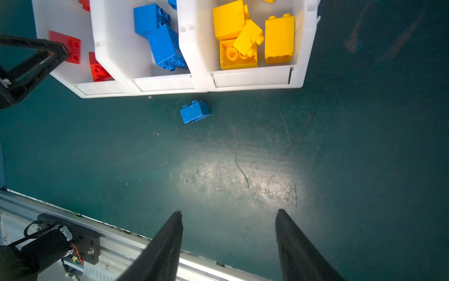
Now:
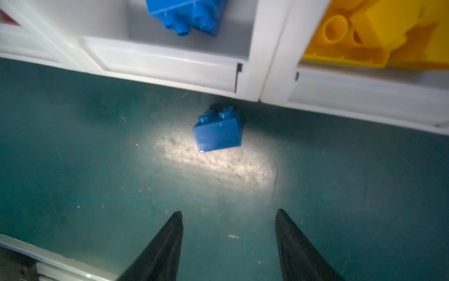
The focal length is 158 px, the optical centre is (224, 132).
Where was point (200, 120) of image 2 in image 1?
[183, 107]
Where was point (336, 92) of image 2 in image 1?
[232, 78]
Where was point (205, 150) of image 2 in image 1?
[188, 121]
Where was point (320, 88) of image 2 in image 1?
[225, 77]
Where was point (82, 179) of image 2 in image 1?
[129, 163]
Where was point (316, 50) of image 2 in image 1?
[226, 63]
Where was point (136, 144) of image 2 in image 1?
[157, 134]
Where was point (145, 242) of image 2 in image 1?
[165, 204]
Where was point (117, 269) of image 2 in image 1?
[149, 231]
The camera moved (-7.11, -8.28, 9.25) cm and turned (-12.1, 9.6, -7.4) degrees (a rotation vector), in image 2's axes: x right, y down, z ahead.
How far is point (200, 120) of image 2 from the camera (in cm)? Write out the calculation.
In image 1: (183, 107)
Lens distortion: small
Without the rotation = (183, 107) rotated by (12.1, -9.6, 7.4) degrees = (156, 61)
Disparity in y = 61 - 120 = -59 px
Pixels from centre = 61 - 132 = -71 px
Depth = (focal length * move down - pixels from centre * move ahead) / disparity = (158 * (-8.28) - (-71) * 9.25) / (-59) = (-1308.24 - (-656.75)) / (-59) = -651.49 / (-59) = 11.0 cm
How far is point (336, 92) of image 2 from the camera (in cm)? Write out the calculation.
In image 1: (232, 78)
Lens distortion: small
Without the rotation = (232, 78) rotated by (12.1, -9.6, 7.4) degrees = (215, 37)
Disparity in x = 215 - 336 = -121 px
Pixels from centre = 215 - 224 = -9 px
Depth = (focal length * move right - pixels from centre * move ahead) / disparity = (158 * (-7.11) - (-9) * 9.25) / (-121) = (-1123.38 - (-83.25)) / (-121) = -1040.13 / (-121) = 8.6 cm
